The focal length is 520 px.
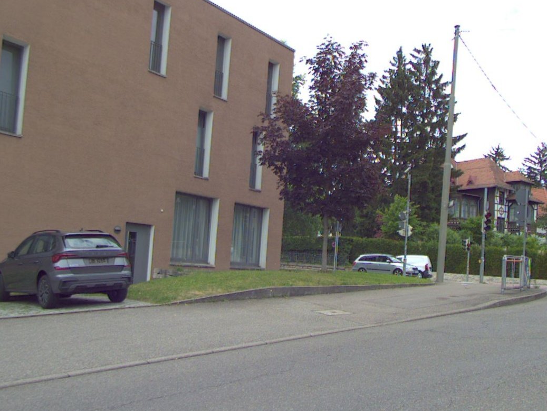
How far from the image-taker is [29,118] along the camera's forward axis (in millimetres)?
15063

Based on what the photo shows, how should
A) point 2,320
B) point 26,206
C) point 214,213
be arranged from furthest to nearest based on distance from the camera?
1. point 214,213
2. point 26,206
3. point 2,320

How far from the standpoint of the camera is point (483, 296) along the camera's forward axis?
13.3 meters

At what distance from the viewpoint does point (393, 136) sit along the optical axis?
56.2m

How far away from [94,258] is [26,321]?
2.41 metres

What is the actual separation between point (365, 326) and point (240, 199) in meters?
13.7

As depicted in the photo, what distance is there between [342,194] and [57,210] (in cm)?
935

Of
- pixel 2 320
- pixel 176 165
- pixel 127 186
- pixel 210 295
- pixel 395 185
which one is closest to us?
pixel 2 320

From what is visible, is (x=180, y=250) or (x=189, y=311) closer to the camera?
(x=189, y=311)

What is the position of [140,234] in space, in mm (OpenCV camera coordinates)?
(-4699, 1001, 18145)

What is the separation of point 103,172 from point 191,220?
4481 millimetres

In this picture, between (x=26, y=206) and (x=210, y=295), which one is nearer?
(x=210, y=295)

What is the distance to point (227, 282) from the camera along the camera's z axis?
40.2 ft

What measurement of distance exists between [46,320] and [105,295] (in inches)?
134

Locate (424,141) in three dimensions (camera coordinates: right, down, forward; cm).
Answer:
(1603, -654, 5588)

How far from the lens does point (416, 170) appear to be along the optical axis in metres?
53.3

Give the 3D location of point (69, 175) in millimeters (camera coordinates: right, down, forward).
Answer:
(-6296, -891, 16008)

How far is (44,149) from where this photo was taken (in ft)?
50.5

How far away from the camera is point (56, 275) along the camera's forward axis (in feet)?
32.2

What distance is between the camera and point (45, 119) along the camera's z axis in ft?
50.8

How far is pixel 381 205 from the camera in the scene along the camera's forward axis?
2073 inches

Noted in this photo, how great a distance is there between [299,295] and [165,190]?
833 cm

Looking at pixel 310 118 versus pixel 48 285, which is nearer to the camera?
pixel 48 285
